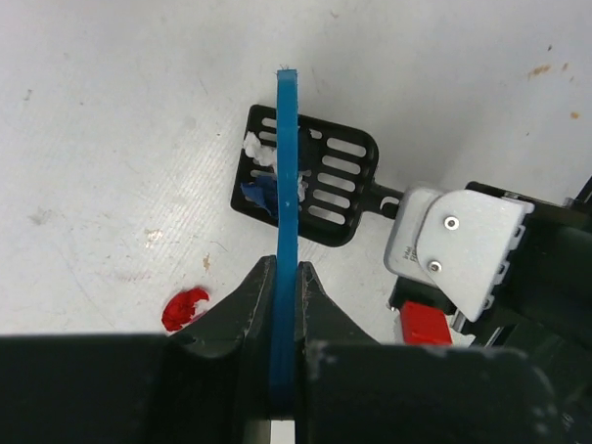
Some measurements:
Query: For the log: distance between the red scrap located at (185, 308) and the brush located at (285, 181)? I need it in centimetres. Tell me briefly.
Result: Roughly 26.5 cm in a straight line.
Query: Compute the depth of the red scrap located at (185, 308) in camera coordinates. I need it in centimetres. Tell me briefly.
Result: It's 36.2 cm away.
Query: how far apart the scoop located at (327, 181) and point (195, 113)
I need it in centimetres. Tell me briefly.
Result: Roughly 13.2 cm in a straight line.
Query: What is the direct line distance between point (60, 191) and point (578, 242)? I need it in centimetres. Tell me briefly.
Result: About 38.1 cm apart.
